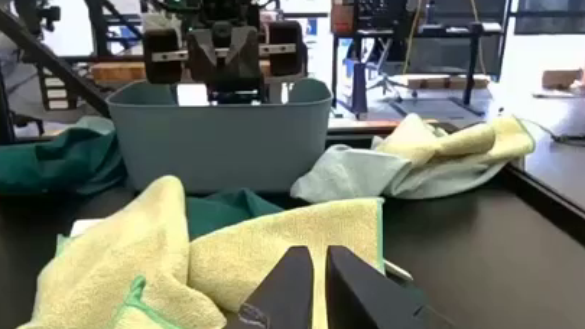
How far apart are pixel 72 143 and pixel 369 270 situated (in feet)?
2.017

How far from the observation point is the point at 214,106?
1.739 feet

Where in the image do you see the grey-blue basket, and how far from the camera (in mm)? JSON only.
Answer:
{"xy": [220, 136], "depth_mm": 551}

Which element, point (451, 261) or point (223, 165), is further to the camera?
point (223, 165)

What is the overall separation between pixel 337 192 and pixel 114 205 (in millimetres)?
271

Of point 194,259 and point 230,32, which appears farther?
point 230,32

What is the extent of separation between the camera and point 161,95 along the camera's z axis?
0.703 m

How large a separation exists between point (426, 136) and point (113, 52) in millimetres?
1842

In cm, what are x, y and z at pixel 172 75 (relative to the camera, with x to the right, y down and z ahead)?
(-14.5, -10.7, 57.2)

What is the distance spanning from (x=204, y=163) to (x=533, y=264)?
36.9 centimetres

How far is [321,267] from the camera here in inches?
3.91

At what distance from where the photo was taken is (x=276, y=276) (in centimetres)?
8.5

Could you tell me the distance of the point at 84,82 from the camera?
28.26 inches

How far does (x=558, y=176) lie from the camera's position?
3.122 meters

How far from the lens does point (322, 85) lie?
67.6cm

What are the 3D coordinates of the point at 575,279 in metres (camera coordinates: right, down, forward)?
(0.253, 0.103, 0.416)

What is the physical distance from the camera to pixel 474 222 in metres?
0.527
